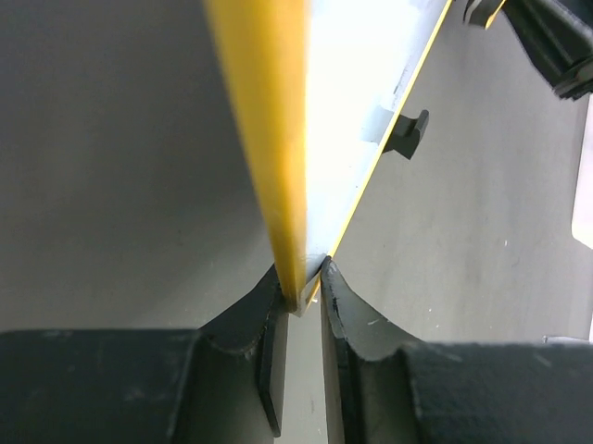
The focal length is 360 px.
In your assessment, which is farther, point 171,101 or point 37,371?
point 171,101

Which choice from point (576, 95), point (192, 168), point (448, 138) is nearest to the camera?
point (192, 168)

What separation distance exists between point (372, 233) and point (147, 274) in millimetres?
138

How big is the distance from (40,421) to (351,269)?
0.196 metres

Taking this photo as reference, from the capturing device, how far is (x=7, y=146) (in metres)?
0.108

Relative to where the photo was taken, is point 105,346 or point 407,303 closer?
point 105,346

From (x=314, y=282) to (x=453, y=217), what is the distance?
0.198m

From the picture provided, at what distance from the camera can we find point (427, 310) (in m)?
0.282

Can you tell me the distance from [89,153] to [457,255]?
281 mm

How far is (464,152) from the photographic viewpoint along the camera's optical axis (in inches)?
11.86

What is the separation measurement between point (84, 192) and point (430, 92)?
0.232 m

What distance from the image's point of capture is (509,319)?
1.322 ft

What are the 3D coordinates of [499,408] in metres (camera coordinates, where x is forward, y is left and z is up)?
(0.030, -0.017, -0.016)

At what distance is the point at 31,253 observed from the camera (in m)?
0.114

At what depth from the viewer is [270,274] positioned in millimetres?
128

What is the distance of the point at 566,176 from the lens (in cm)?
50.7

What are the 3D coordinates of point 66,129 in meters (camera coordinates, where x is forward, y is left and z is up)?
(0.118, 0.077, 0.031)

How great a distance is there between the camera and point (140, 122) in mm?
132

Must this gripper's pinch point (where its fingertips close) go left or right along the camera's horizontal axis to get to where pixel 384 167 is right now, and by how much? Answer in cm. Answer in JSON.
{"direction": "right", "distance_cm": 5.2}

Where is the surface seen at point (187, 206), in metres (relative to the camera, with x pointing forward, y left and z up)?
(0.147, 0.046, 0.006)

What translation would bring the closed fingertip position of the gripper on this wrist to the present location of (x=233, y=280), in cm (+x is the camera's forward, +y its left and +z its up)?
(1.5, 3.2, -0.7)

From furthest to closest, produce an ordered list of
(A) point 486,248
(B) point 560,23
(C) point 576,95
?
(A) point 486,248
(C) point 576,95
(B) point 560,23

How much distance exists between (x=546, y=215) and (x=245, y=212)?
449 mm

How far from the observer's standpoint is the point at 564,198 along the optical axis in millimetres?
512

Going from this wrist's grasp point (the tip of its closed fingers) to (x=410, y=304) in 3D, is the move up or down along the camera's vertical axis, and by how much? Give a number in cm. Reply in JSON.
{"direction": "down", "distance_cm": 4.1}

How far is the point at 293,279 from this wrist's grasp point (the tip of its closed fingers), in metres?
0.047

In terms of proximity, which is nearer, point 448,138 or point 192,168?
point 192,168
